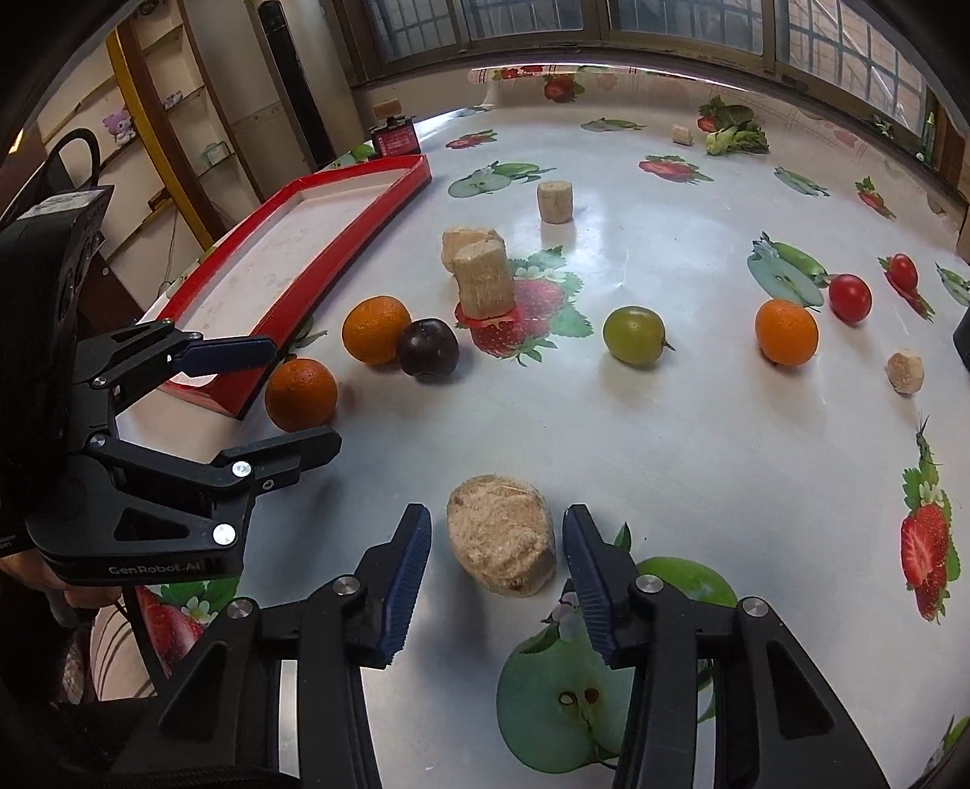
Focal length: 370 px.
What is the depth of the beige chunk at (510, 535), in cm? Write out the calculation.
Real size ≈ 3.1 cm
Endpoints: (449, 541), (553, 531)
Apparent size = √((553 − 449)² + (541 − 531)²) = 104 px
Depth = focal length × real size ÷ apparent size = 370 × 3.1 ÷ 104 = 11.0 cm
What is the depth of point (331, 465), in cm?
15.8
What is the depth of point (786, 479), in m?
0.12
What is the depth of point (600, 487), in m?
0.13
